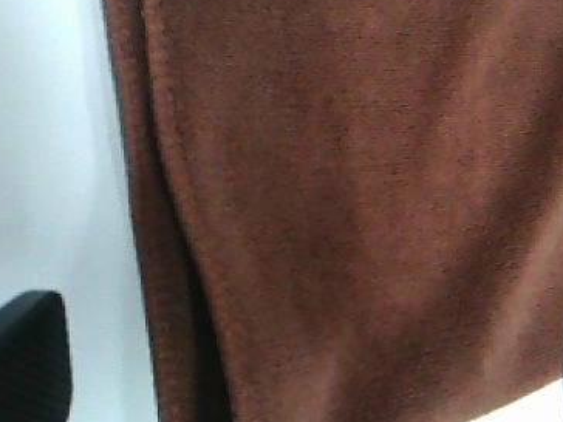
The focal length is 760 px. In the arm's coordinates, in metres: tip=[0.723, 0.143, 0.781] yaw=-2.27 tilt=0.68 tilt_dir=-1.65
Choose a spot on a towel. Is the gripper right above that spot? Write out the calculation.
Towel: pixel (446, 113)
Spot straight below the gripper: (175, 288)
Error right in the image ≈ 0.085 m
Error up in the image ≈ 0.042 m
Image right, in the arm's axes = (cos(yaw), sin(yaw)) = (cos(-2.27), sin(-2.27)) = (-0.644, -0.765)
Image up, in the arm's axes = (-sin(yaw), cos(yaw)) = (0.765, -0.644)
Move = error right · image right + error up · image up = 0.085 · (-0.644, -0.765) + 0.042 · (0.765, -0.644) = (-0.023, -0.092) m
New position = tip + move = (0.723, 0.143) + (-0.023, -0.092) = (0.700, 0.051) m
Length of the move = √((-0.023)² + (-0.092)²) = 0.095 m
Lined up (within 0.02 m)? 0.095 ≥ 0.02, so no
